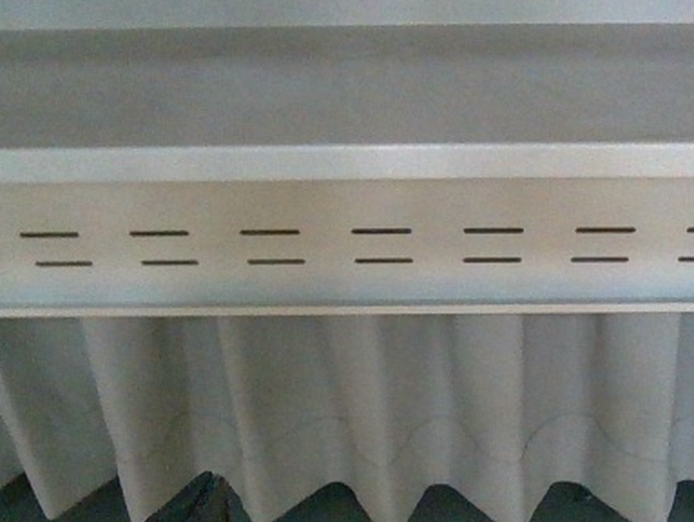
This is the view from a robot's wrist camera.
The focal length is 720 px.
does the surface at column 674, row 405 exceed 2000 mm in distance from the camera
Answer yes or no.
No.
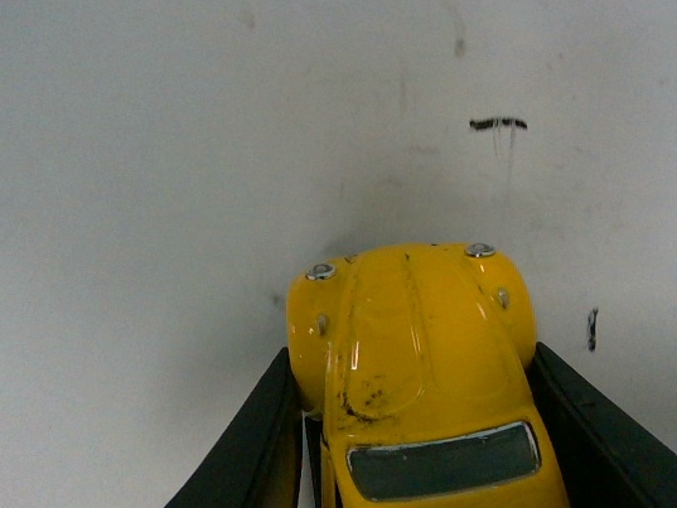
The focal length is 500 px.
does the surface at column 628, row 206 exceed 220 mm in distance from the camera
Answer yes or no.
No.
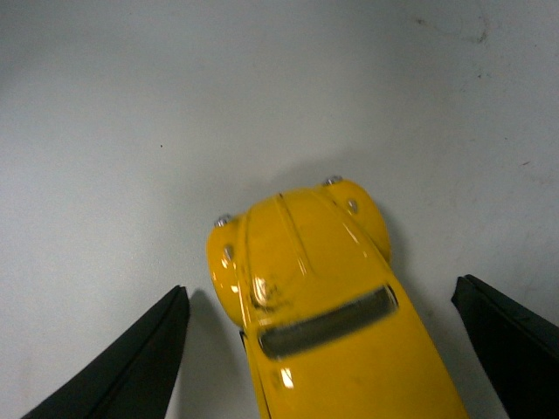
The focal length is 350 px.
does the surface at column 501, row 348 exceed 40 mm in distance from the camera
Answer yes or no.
Yes.
